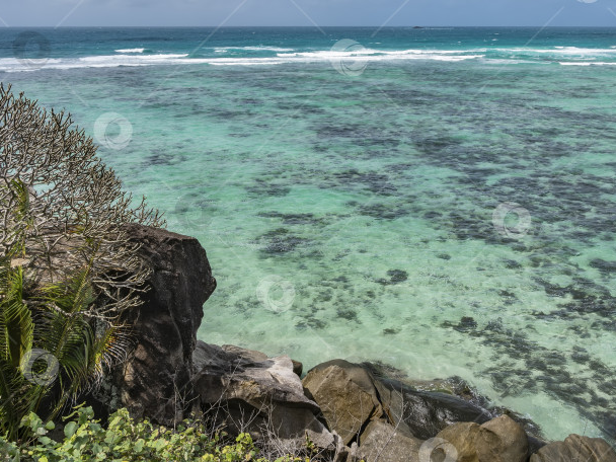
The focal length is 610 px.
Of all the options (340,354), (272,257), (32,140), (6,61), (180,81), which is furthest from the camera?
(6,61)

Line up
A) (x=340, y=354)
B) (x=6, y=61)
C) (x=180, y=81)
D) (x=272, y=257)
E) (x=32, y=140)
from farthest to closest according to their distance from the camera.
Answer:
(x=6, y=61), (x=180, y=81), (x=272, y=257), (x=340, y=354), (x=32, y=140)

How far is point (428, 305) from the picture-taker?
11.3m

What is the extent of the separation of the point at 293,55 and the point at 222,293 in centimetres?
6019

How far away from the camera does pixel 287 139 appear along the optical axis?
2451 cm

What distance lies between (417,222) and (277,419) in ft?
31.0

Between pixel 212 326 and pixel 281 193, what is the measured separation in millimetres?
7766

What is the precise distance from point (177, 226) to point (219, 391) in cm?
876

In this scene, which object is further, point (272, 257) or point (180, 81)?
point (180, 81)

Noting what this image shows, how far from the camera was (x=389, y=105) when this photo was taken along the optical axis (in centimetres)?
3203

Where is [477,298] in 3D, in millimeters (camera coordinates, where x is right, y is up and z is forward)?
(3264, -1296, 11577)

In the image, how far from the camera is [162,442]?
505cm

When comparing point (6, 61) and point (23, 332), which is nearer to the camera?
point (23, 332)

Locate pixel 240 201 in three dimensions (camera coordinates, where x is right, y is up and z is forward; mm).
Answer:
(-1891, 842, 17235)

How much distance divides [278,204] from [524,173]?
27.3 feet

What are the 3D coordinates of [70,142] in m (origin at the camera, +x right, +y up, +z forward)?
(-2.91, 1.09, 7.59)

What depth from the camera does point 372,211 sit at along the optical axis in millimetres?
16441

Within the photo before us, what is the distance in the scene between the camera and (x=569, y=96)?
35.1 meters

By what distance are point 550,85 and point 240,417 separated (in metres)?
39.3

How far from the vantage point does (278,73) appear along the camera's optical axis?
1909 inches

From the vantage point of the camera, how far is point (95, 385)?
20.4 feet

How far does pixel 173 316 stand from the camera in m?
7.04
